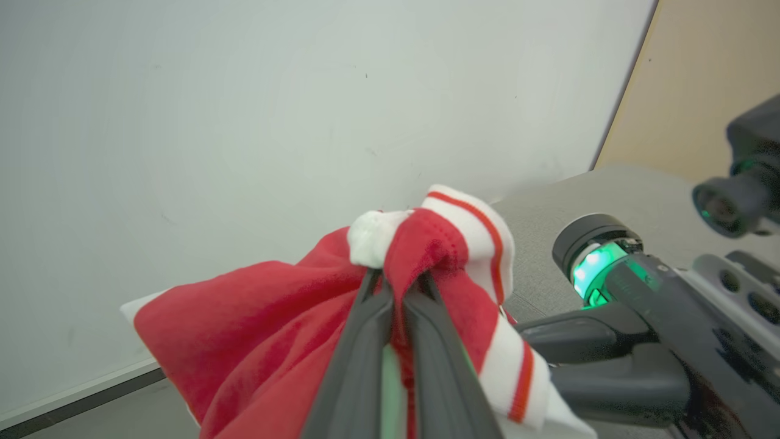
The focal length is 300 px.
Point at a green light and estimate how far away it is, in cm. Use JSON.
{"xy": [607, 253], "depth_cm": 15.9}
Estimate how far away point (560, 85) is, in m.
1.069
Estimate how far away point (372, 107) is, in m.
0.660
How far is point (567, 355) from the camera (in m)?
0.115
